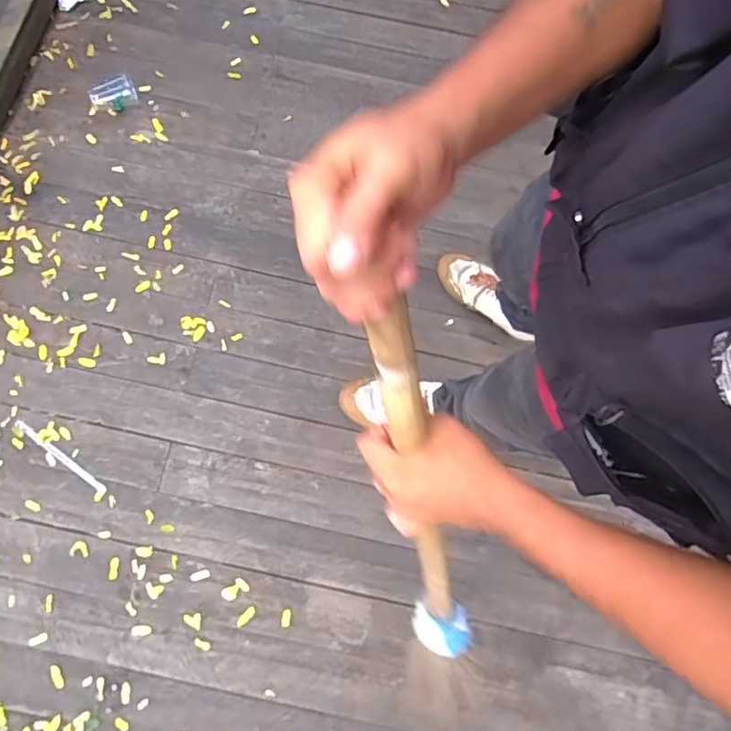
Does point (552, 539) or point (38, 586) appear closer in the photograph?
point (552, 539)

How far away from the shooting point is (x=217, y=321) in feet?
4.063

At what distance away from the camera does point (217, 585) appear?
45.71 inches

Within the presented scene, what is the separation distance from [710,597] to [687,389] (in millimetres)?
137

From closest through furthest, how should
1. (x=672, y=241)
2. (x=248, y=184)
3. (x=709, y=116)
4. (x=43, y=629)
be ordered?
(x=709, y=116), (x=672, y=241), (x=43, y=629), (x=248, y=184)

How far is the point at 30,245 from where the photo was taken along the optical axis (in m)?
1.190

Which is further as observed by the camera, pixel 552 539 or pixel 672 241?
pixel 552 539

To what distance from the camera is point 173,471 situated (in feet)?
3.866

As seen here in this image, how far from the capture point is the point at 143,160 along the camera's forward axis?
1272mm

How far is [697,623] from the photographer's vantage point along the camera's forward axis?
36.6 cm

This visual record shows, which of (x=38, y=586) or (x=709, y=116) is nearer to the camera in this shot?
(x=709, y=116)

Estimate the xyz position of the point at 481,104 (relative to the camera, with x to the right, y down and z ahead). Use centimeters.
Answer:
(6.3, -14.7, 31.2)

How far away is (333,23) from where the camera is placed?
142.1 cm

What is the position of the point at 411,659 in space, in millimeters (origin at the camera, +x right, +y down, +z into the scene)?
(70, 535, 1196)

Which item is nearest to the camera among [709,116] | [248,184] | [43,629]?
[709,116]

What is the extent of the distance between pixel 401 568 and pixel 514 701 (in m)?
0.304

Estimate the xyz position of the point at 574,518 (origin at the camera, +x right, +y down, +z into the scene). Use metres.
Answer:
(0.133, 0.095, 0.423)

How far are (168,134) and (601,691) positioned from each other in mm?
1479

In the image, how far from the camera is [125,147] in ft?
4.143

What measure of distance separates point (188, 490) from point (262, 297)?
1.421ft

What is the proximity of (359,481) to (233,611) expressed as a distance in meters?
0.345

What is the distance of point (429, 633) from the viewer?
34.64 inches

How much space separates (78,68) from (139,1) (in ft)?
0.852
